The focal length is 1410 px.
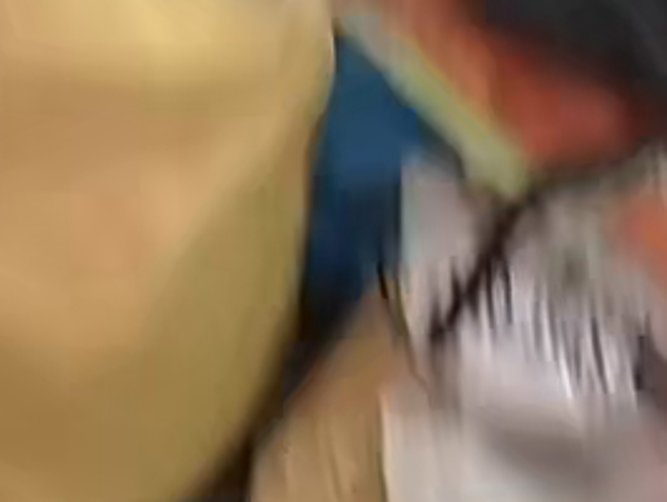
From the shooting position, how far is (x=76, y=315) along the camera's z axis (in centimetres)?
118.9

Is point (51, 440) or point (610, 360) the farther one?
point (51, 440)

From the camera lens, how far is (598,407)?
0.978 m

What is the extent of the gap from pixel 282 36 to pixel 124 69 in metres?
0.118

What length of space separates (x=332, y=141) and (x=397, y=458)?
0.544 metres

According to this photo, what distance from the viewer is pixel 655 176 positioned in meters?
0.910

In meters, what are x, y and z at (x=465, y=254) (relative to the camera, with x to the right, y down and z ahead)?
(0.096, 0.003, 1.050)

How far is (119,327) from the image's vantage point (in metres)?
1.197

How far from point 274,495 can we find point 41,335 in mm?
303

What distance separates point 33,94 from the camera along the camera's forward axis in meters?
1.021

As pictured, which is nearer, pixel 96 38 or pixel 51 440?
pixel 96 38

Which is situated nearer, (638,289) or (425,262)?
(638,289)

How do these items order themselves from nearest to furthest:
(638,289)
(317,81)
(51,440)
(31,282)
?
(638,289), (317,81), (31,282), (51,440)

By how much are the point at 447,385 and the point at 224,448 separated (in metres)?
0.379

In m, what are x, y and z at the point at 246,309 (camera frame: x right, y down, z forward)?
(-0.076, 0.052, 1.245)

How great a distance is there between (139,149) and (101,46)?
10.4cm

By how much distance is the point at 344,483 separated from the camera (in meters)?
1.277

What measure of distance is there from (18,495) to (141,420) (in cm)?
15.8

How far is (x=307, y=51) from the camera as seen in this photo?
1.007 m

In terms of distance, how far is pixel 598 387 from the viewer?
0.975 m

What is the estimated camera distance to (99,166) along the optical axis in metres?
1.077

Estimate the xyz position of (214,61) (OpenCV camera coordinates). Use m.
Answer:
(-0.085, -0.135, 1.000)

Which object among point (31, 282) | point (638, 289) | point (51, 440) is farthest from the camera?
point (51, 440)
